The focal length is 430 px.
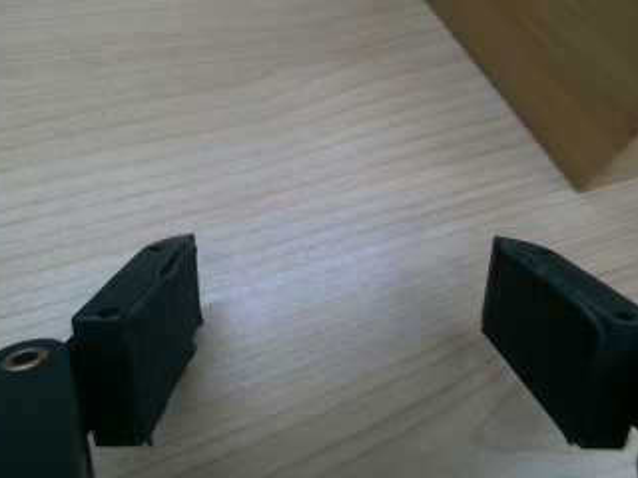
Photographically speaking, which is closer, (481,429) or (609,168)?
(481,429)

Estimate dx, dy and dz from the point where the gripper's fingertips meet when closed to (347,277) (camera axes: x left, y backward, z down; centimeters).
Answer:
(-0.3, -0.4, 0.3)

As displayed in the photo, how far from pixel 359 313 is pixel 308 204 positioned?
0.119 feet

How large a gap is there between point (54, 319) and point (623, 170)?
6.55 inches

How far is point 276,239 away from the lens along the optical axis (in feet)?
0.399

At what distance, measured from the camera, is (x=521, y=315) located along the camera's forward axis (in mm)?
82

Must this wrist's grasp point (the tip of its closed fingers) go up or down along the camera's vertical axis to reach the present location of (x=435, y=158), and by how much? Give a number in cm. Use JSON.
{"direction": "up", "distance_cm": 3.4}

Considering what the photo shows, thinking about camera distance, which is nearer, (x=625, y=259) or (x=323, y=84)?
(x=625, y=259)

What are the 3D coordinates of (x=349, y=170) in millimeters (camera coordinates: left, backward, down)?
(-10, -136, -22)

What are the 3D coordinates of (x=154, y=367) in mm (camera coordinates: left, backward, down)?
(27, -69, 21)

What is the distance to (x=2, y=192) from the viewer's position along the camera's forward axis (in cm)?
12.0

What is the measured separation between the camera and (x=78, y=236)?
116 mm

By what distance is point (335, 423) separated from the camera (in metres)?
0.099

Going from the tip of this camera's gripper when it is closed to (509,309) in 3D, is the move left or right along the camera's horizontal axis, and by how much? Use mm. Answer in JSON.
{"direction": "right", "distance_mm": 32}

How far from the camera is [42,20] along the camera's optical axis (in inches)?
6.16

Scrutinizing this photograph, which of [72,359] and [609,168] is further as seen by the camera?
[609,168]

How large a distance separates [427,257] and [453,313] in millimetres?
17

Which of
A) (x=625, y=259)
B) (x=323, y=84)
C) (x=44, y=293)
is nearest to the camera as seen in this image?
(x=44, y=293)

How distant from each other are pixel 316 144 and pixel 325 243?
37mm

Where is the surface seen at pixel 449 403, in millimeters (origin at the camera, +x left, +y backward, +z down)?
(-31, -104, 39)

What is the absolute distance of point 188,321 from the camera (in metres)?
0.085

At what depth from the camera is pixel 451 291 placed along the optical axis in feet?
0.390

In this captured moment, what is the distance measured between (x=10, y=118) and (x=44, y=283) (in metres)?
0.062

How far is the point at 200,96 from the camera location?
0.477 ft

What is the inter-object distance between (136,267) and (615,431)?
82mm

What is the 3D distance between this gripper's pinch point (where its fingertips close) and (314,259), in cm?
0.9

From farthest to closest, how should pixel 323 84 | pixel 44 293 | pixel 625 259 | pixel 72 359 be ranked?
pixel 323 84, pixel 625 259, pixel 44 293, pixel 72 359
